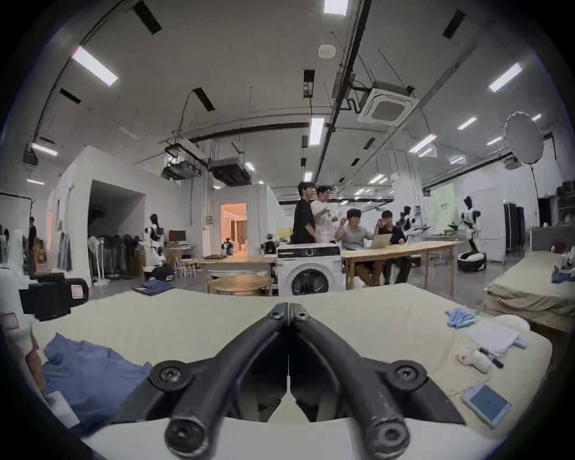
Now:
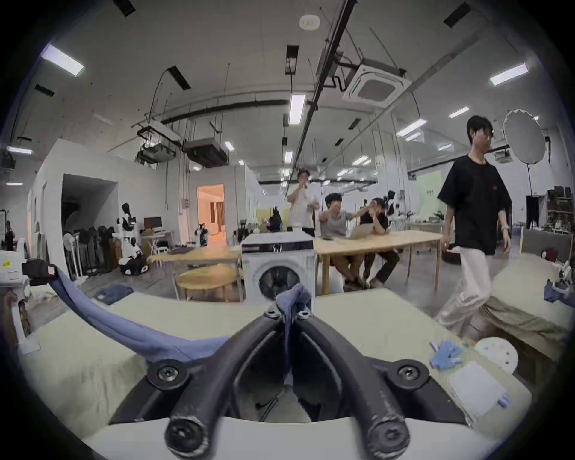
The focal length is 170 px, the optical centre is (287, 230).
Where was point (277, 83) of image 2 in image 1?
[296, 106]
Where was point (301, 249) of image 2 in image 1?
[329, 254]
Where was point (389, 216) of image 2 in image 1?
[406, 231]
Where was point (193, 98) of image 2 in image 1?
[217, 120]
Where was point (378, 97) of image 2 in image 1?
[390, 117]
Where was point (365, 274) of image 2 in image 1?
[385, 283]
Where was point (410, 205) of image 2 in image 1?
[426, 220]
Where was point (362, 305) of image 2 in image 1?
[386, 292]
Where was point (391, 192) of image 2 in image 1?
[407, 208]
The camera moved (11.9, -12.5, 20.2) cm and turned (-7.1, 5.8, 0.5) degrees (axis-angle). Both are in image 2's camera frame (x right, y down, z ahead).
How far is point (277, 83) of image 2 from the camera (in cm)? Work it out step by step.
Match in image 1: (296, 106)
Lens distortion: too large to triangulate
Depth by eye: about 396.2 cm
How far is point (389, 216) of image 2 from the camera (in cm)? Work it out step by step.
Match in image 1: (406, 231)
Lens distortion: too large to triangulate
Depth by eye: about 362.1 cm
